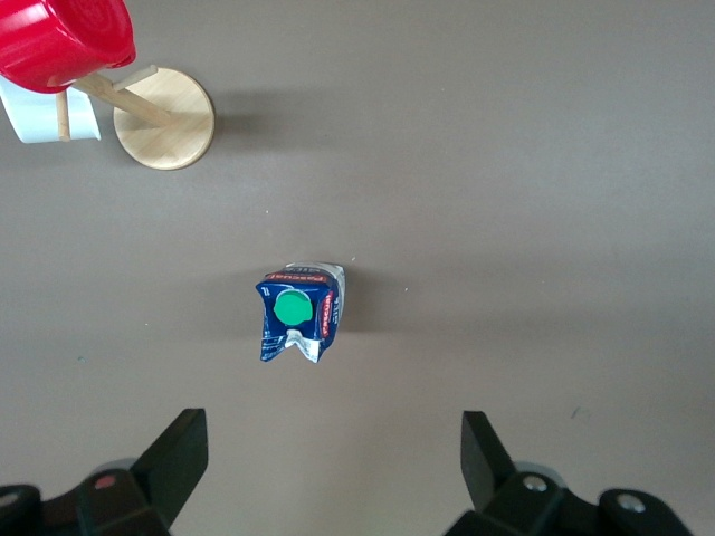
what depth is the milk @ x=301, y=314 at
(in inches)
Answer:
The depth of the milk @ x=301, y=314 is 15.6 inches.
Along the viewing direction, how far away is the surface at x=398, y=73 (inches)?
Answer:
From the viewpoint of this photo, the surface at x=398, y=73 is 21.8 inches away.
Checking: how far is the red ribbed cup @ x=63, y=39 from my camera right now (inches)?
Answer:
In this image, the depth of the red ribbed cup @ x=63, y=39 is roughly 10.3 inches.
